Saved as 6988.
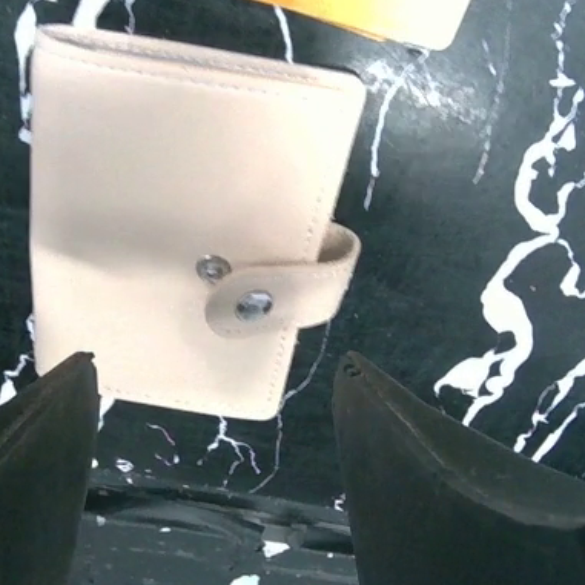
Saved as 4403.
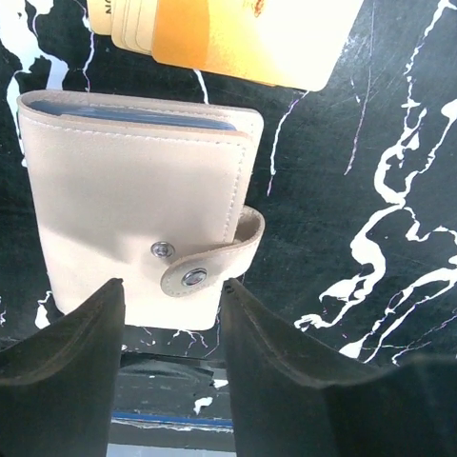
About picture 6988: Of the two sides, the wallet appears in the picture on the left.
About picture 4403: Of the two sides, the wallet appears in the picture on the left.
